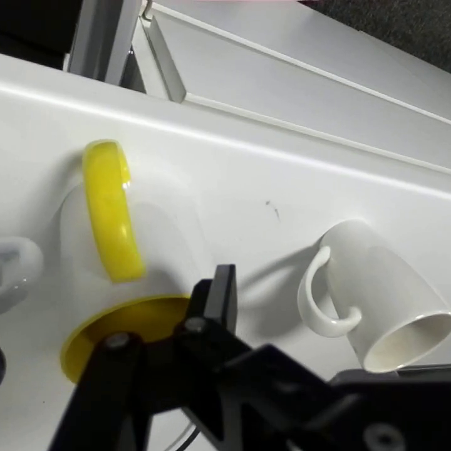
[INFO] the white mug located at (394,323) len: 105mm
[INFO] distance camera to the white mug located at (394,323): 267mm
[INFO] required jaw opening for the yellow handle: 15mm
[INFO] line length the yellow handle located at (105,170) to the white mug located at (394,323): 191mm
